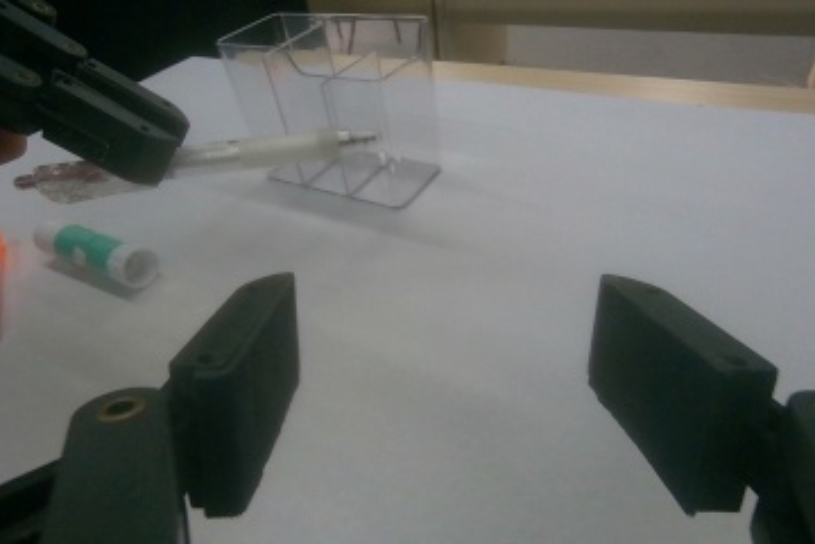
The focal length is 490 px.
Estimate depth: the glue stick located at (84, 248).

Maybe 29.8 cm.

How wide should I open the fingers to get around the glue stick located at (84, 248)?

Around 2.2 cm, I'd say.

